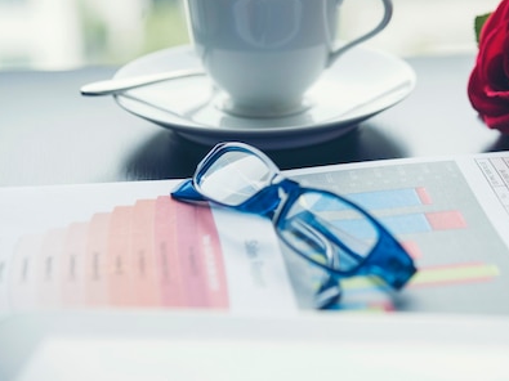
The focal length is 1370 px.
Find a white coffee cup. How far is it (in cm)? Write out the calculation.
Pixel: (268, 19)
Edge pixels: (188, 25), (392, 9)
Size in the image = √((392 − 188)² + (25 − 9)²) = 205 px
Actual size ≈ 10.7 cm
Depth = focal length × actual size ÷ size in the image = 1370 × 10.7 ÷ 205 = 71.5 cm
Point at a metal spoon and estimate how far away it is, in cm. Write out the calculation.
Pixel: (134, 81)
Edge pixels: (80, 92), (204, 71)
Size in the image = √((204 − 80)² + (92 − 71)²) = 126 px
Actual size ≈ 6.7 cm
Depth = focal length × actual size ÷ size in the image = 1370 × 6.7 ÷ 126 = 72.8 cm
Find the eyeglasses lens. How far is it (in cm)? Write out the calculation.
Pixel: (327, 231)
Edge pixels: (285, 213), (371, 249)
Size in the image = √((371 − 285)² + (249 − 213)²) = 93 px
Actual size ≈ 4.1 cm
Depth = focal length × actual size ÷ size in the image = 1370 × 4.1 ÷ 93 = 60.4 cm
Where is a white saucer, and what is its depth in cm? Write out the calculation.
Pixel: (309, 126)
Edge pixels: (119, 103), (412, 88)
Size in the image = √((412 − 119)² + (103 − 88)²) = 293 px
Actual size ≈ 16.0 cm
Depth = focal length × actual size ÷ size in the image = 1370 × 16.0 ÷ 293 = 74.8 cm
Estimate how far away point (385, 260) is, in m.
0.56
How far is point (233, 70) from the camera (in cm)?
72.2
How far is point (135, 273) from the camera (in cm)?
57.2
